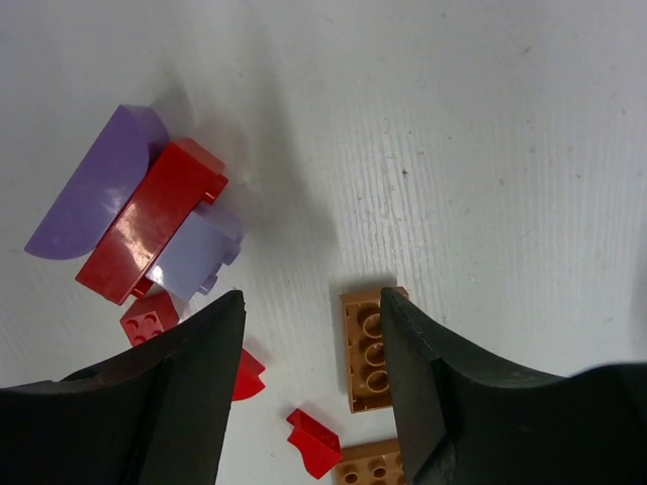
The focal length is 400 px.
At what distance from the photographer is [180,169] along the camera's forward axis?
138 mm

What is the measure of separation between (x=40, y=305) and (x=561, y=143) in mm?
251

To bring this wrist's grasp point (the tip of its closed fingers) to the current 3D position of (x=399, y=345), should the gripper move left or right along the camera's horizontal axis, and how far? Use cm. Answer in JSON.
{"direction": "right", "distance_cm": 2.5}

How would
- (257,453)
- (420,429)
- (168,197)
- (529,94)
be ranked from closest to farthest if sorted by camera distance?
(420,429) < (168,197) < (529,94) < (257,453)

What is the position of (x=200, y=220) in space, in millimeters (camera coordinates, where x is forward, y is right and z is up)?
(145, -45, 9)

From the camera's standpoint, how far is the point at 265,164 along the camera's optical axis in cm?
17.2

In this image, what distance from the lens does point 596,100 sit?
182mm

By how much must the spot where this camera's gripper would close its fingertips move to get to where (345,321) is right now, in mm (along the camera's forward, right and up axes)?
(40, 15, -17)

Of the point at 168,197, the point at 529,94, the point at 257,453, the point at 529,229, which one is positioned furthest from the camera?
the point at 257,453

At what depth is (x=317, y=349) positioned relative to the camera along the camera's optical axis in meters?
0.204

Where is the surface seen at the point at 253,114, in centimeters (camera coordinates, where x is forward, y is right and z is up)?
(16.5, -3.0, 5.4)

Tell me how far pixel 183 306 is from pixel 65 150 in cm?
8.2

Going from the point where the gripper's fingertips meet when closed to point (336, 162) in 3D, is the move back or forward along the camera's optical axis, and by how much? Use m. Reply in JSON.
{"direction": "forward", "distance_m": 0.026}

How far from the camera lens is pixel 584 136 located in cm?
18.7

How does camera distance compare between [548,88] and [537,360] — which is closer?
[548,88]

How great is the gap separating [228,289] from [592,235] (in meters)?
0.186

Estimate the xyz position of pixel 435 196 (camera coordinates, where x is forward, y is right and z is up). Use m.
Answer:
(0.186, 0.051, 0.023)

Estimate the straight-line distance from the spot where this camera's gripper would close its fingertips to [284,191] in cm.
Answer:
5.3

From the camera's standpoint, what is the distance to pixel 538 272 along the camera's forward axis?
207 mm

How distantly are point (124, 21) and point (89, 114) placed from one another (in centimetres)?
3.8

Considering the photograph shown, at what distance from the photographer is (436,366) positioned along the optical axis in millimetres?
77

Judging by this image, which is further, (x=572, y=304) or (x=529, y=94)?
(x=572, y=304)

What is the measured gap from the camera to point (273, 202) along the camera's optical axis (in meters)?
0.177

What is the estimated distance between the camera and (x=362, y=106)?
17.0 centimetres

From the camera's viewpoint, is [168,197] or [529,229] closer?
[168,197]

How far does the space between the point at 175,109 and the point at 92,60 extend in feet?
0.112

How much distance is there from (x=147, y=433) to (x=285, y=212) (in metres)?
0.121
